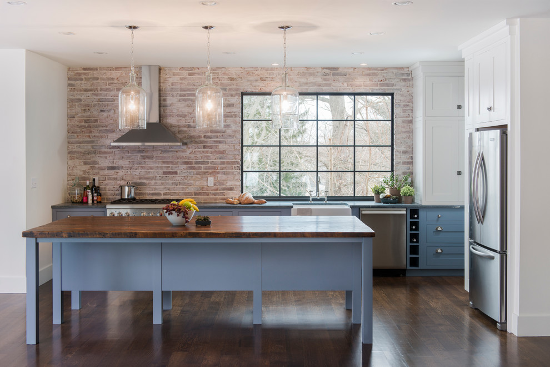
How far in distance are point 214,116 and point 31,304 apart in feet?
6.69

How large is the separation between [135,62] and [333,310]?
3843mm

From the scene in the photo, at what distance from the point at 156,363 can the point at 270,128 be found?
4304 mm

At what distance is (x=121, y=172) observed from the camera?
6535 millimetres

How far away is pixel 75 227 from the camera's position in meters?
4.03

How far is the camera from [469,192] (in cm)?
476

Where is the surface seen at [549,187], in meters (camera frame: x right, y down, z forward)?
(2.27, 0.03, 4.11)

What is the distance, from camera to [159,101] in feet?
21.3

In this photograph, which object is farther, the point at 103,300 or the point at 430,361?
the point at 103,300

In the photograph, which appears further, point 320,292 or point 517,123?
point 320,292

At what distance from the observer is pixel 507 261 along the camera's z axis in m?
4.19

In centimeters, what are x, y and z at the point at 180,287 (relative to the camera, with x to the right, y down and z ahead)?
(-80, 89, 423)

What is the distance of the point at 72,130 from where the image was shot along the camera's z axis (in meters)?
6.50

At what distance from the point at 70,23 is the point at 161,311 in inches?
104

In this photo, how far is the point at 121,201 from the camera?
622cm

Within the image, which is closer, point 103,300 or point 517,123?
point 517,123

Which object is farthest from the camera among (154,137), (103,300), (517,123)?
(154,137)

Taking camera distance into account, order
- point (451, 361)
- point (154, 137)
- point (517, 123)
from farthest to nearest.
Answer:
point (154, 137) > point (517, 123) > point (451, 361)

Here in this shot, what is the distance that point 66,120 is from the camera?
21.2 ft

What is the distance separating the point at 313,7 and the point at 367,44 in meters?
1.47

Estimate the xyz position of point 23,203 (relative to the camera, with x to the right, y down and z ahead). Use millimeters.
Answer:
(-2790, 225, 5496)

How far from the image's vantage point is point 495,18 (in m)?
4.18

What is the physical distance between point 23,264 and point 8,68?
7.10 ft
